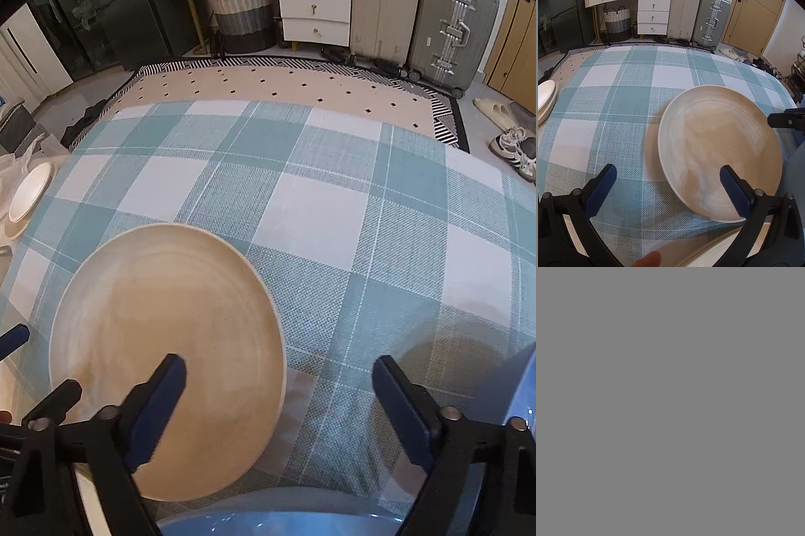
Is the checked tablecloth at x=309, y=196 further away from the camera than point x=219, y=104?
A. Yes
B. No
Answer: B
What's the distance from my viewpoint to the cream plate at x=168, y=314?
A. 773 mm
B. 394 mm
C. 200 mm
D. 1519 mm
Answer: C
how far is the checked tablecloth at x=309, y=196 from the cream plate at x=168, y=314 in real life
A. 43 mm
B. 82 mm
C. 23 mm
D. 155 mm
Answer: D
